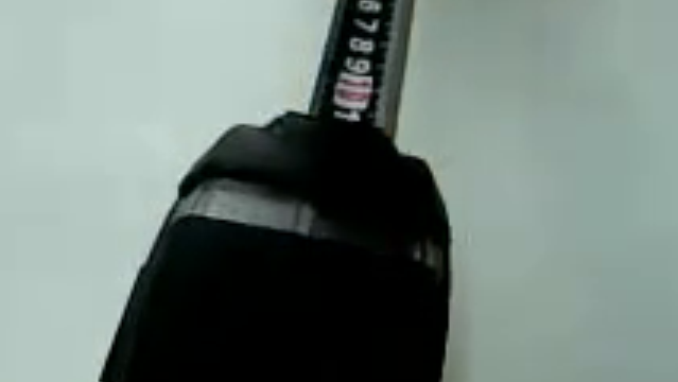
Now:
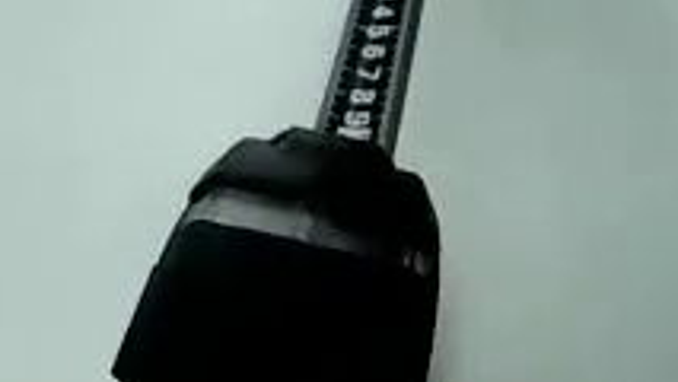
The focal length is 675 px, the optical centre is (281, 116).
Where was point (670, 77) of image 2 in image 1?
[662, 71]
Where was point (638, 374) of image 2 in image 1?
[644, 367]
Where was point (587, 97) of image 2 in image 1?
[580, 92]
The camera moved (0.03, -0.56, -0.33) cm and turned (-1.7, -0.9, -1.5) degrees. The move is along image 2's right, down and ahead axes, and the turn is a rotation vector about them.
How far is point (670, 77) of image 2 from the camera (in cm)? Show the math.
Match in image 1: (662, 71)
Lens distortion: too large to triangulate
Depth by eye ≈ 23.5 cm
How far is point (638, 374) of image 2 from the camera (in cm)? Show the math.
Match in image 1: (644, 367)
Lens distortion: too large to triangulate
Depth by eye ≈ 16.3 cm
